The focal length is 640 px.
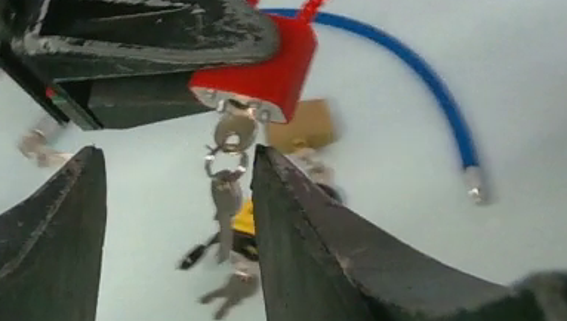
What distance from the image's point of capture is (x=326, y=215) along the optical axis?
0.10 m

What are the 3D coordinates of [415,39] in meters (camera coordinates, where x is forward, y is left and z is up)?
(0.623, -0.123, 0.117)

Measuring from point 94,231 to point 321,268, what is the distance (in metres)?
0.05

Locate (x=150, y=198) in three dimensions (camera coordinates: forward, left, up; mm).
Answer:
(529, 112, -32)

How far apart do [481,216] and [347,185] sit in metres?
0.10

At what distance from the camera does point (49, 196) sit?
0.348 ft

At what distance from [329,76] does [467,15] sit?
15.1cm

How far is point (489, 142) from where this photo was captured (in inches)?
20.73

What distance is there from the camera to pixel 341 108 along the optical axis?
0.57 m

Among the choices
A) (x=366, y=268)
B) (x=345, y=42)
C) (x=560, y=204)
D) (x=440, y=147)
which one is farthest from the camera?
(x=345, y=42)

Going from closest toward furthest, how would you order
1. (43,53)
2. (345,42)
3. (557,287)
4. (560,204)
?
(557,287)
(43,53)
(560,204)
(345,42)

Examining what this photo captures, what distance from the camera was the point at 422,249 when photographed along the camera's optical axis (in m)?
0.47

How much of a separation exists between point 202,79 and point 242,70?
13mm

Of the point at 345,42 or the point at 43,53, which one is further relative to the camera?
the point at 345,42

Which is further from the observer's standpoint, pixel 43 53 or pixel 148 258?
pixel 148 258

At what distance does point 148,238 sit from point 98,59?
0.32 m

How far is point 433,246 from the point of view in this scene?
0.47 m

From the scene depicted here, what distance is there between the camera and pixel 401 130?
54.6cm

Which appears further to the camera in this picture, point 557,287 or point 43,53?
point 43,53

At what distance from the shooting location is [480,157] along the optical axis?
0.52m

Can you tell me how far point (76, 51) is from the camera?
0.638 ft

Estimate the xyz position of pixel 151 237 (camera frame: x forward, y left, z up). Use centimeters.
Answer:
(50.4, 10.5, -6.0)

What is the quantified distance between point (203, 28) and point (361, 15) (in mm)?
482
